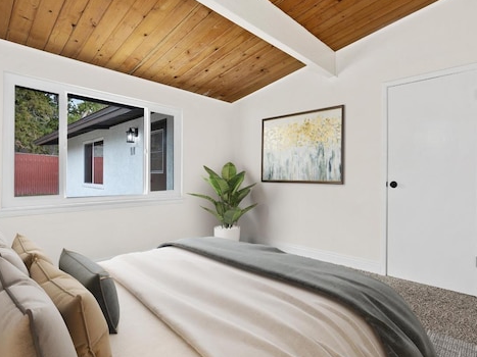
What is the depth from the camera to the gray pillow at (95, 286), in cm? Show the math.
Edges: (63, 248), (119, 321)
Real size across the line of sight ≈ 32.4 cm
Size in pixels = √((119 - 63)² + (321 - 248)²) = 92 px
Focal length ≈ 300 px
Distance from the camera = focal length × real size / size in pixels = 300 × 32.4 / 92 = 105.7 cm
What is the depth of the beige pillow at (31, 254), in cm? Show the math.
Edges: (19, 233), (48, 263)
Real size across the line of sight ≈ 17.9 cm
Size in pixels = √((48 - 19)² + (263 - 233)²) = 42 px
Distance from the camera = focal length × real size / size in pixels = 300 × 17.9 / 42 = 127.9 cm
